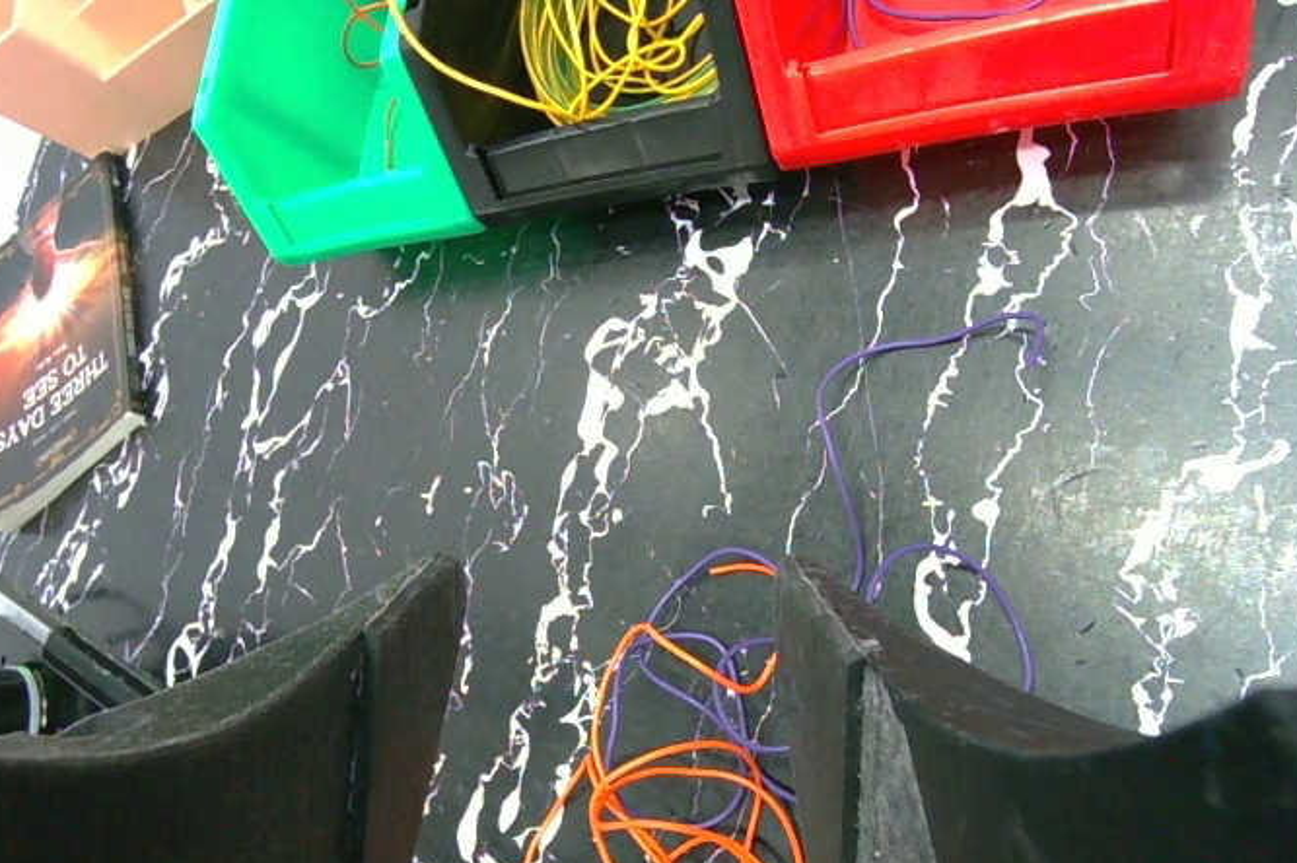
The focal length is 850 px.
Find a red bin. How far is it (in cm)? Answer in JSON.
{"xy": [881, 82], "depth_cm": 23.2}
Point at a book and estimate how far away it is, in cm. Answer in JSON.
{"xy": [51, 374], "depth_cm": 51.7}
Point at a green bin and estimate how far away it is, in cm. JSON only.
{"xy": [292, 115], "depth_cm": 37.4}
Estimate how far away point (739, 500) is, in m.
0.275
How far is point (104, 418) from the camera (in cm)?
47.7
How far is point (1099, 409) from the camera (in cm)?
22.7
